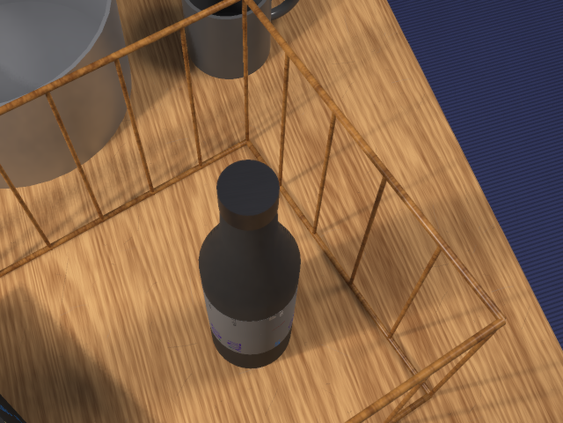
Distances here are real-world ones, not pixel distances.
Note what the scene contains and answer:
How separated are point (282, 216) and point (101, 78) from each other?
0.578 feet

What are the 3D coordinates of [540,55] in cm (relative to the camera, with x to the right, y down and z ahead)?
(62.1, -37.5, 180.0)

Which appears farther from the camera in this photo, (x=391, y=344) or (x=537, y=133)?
(x=537, y=133)

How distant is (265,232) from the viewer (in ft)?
1.228

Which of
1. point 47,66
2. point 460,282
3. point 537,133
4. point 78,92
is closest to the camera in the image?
point 78,92

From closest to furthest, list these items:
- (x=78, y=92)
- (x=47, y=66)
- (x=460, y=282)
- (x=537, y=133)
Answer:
(x=78, y=92) → (x=460, y=282) → (x=47, y=66) → (x=537, y=133)

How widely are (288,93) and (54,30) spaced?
0.220 meters

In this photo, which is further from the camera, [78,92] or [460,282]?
[460,282]

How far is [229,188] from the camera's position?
35.6 cm

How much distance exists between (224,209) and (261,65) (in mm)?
339

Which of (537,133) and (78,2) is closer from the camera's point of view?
(78,2)

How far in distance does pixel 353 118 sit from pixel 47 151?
0.833ft

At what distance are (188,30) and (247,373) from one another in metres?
0.287

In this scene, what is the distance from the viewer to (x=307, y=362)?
0.555 m

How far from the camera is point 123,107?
0.634 meters

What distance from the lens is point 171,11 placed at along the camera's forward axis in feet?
2.273

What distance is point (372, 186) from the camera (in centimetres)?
62.0

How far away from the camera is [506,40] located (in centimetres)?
181.6

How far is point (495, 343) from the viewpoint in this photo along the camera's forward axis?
22.26 inches

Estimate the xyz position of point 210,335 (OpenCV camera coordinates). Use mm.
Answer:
(-53, 93, 562)

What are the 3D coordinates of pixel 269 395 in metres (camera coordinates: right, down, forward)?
(-0.009, 0.133, 0.544)

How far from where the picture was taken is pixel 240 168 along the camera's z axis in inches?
14.19

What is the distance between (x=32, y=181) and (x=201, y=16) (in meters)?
0.230
